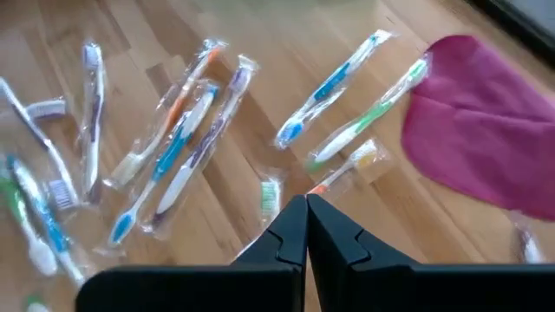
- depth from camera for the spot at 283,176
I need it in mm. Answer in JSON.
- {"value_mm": 277}
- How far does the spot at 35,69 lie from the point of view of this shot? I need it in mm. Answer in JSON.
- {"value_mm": 322}
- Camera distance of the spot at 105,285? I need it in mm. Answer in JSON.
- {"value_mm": 35}
